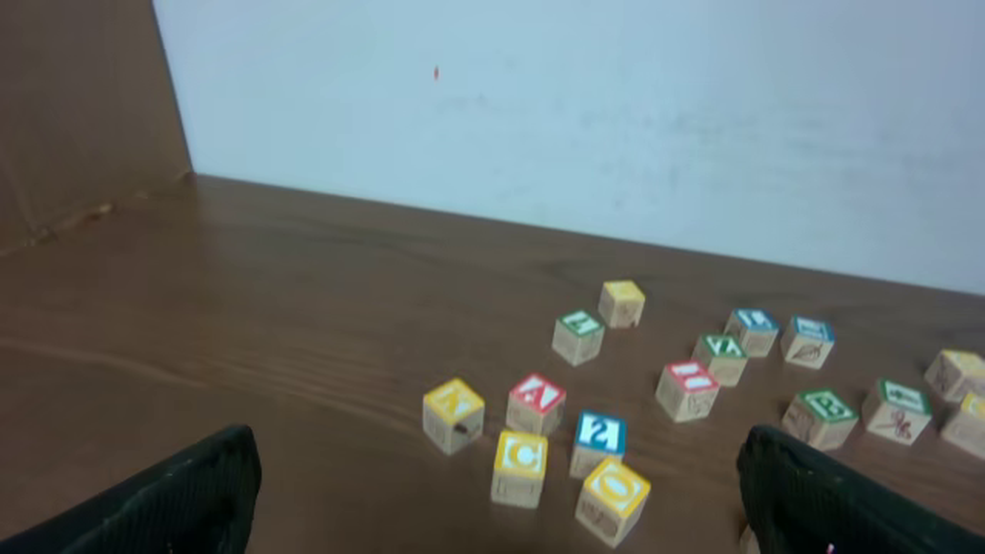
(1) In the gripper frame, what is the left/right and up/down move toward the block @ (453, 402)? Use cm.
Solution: Left: 2.7cm, down: 14.5cm.
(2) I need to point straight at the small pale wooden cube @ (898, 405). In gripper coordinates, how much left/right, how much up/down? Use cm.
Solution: Right: 29.2cm, down: 16.9cm.
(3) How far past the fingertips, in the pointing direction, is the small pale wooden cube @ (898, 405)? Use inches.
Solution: 8.3in.
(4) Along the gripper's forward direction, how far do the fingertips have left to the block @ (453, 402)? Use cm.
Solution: 18.7cm.
